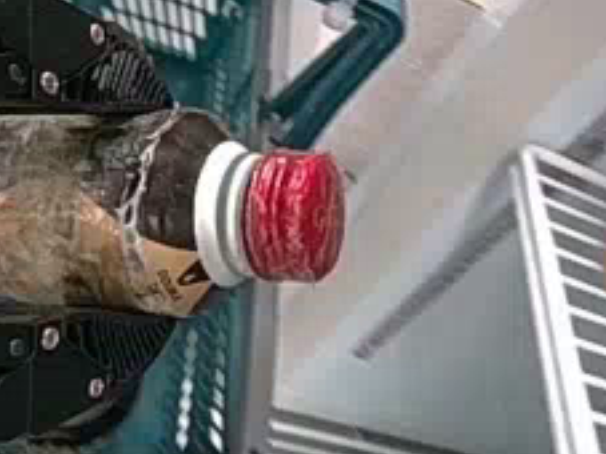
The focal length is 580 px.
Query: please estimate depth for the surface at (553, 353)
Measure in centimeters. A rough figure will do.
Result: 24 centimeters
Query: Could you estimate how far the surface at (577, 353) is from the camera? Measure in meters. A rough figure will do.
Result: 0.24 meters
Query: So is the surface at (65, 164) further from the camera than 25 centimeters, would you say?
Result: no
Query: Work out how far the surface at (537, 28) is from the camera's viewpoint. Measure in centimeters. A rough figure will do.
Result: 28 centimeters
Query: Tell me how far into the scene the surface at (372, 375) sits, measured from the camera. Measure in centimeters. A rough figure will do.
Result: 57 centimeters
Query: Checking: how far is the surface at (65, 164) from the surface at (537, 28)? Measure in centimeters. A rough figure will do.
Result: 23 centimeters
